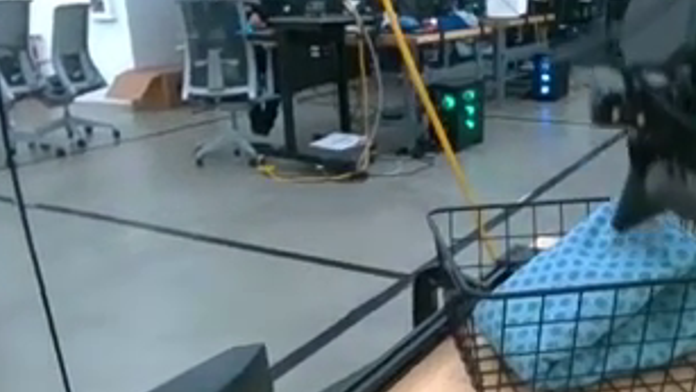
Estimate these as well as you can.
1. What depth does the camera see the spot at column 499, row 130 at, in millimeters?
about 6000 mm
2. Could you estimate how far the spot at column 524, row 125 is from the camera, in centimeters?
about 609.3 cm
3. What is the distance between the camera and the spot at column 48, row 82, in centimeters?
about 556.3 cm
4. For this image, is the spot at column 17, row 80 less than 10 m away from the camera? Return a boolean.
true
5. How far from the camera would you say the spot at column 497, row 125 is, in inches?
about 243.1 in
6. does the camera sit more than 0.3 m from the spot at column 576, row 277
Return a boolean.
true
